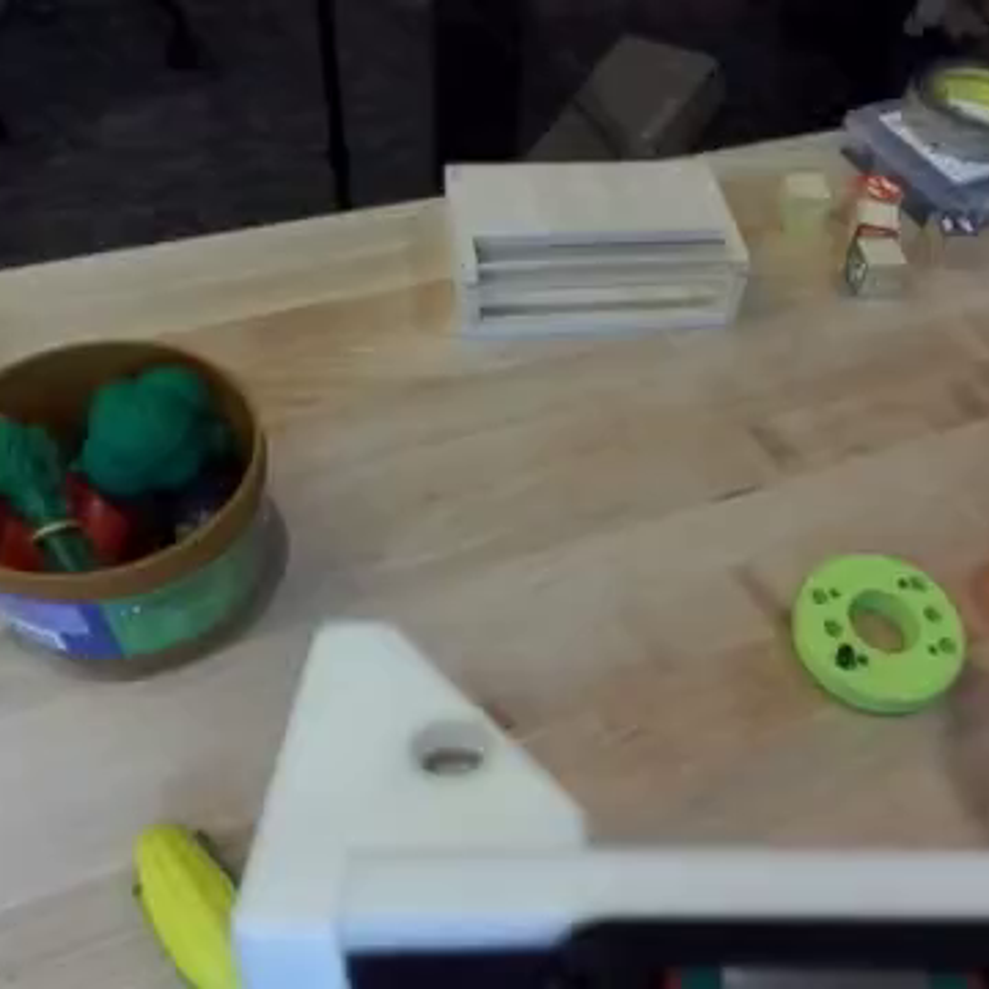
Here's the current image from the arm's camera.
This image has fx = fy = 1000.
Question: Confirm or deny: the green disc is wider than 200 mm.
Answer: no

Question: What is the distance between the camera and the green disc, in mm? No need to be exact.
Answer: 498 mm

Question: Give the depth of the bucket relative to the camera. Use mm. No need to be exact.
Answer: 429 mm

